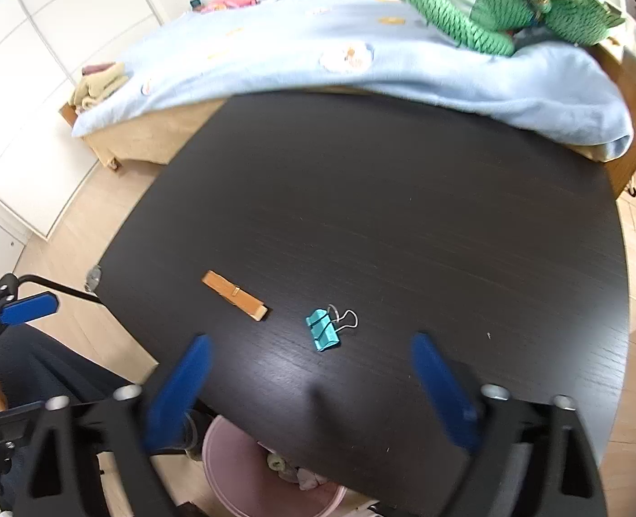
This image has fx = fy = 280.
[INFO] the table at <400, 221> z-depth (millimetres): 219
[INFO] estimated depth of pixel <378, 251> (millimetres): 211
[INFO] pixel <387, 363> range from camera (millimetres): 170
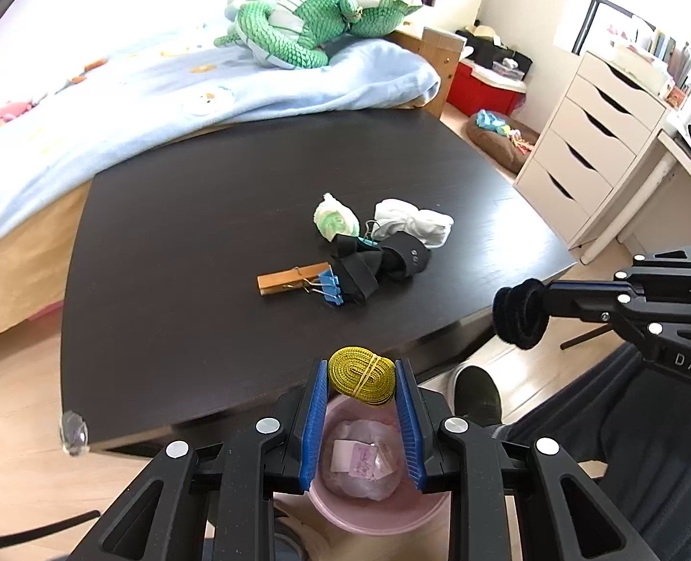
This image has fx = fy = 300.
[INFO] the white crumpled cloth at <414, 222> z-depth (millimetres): 255
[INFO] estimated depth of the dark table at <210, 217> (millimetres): 286
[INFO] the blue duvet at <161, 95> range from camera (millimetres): 420
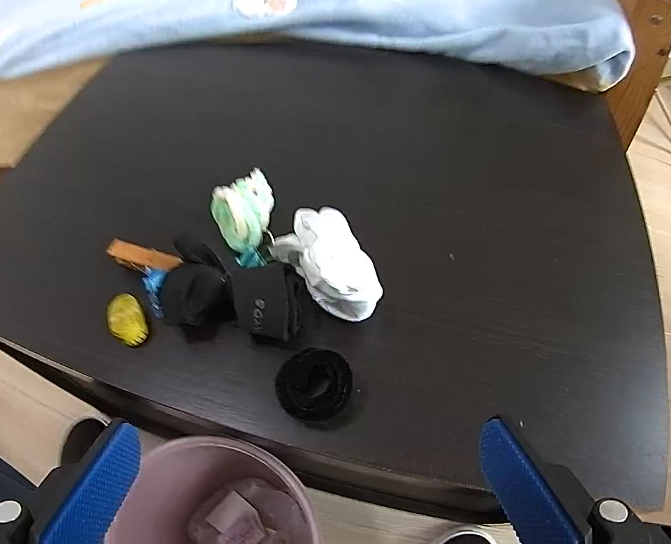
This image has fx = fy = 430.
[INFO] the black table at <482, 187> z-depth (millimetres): 287
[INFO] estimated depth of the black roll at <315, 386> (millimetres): 202
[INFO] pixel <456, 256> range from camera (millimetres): 256
